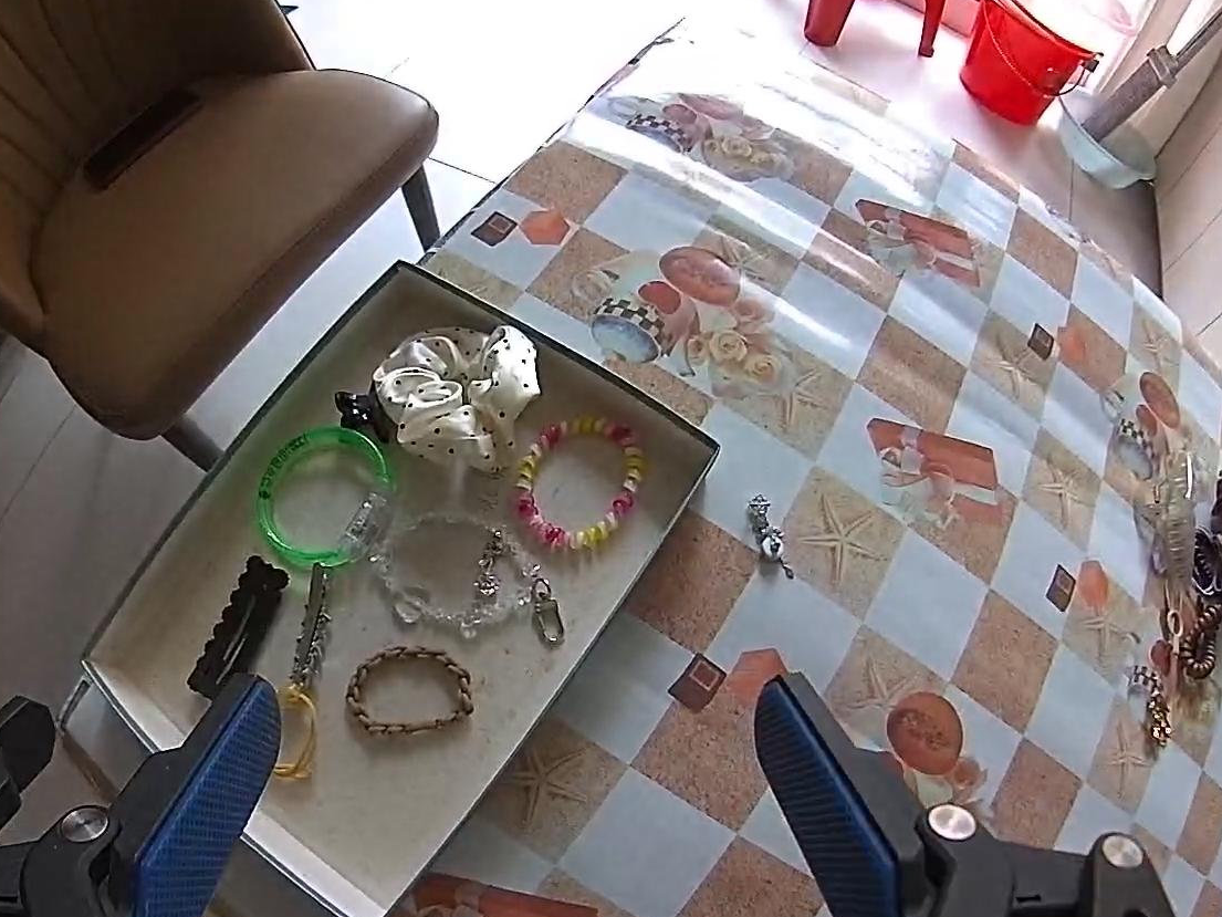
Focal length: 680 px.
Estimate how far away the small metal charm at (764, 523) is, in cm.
36.8
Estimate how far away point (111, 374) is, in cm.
56.3
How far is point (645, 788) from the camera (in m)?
0.31
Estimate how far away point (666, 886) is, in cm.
29.5
